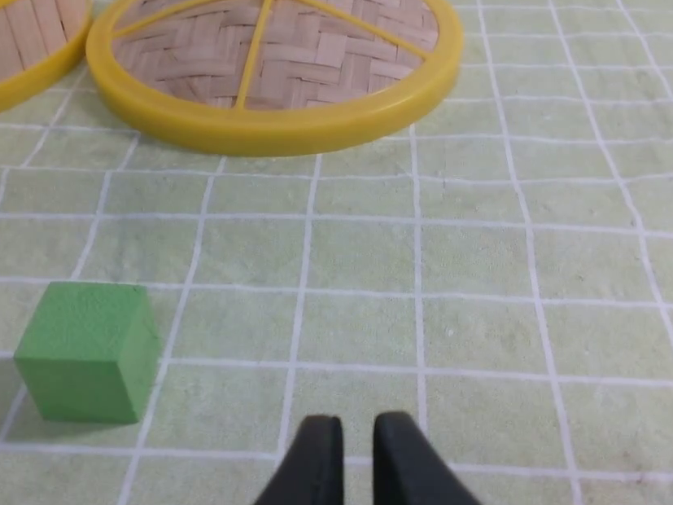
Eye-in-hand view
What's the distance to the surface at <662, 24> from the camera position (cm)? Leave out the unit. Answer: 50.9
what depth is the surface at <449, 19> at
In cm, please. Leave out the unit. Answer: 46.5
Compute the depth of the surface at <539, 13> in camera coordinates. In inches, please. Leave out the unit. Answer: 20.5
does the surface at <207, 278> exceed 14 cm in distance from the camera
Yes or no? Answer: yes
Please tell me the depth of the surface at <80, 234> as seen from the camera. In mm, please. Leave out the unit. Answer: 339
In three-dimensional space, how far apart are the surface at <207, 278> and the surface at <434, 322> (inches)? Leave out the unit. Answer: 3.9
